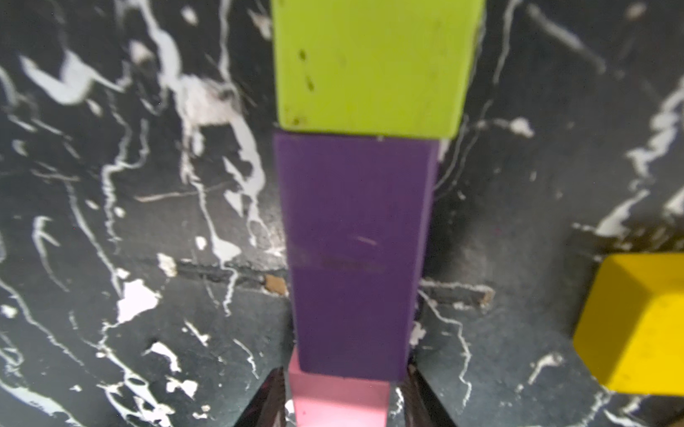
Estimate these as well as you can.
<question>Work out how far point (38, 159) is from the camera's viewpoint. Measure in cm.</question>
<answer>7.6 cm.</answer>
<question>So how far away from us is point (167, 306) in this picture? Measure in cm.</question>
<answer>9.4 cm.</answer>
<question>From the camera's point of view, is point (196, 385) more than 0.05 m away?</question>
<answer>Yes.</answer>
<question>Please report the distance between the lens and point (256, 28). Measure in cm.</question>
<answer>5.7 cm.</answer>
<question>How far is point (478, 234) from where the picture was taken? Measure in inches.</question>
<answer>2.7 in.</answer>
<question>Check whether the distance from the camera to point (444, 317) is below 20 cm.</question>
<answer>Yes.</answer>
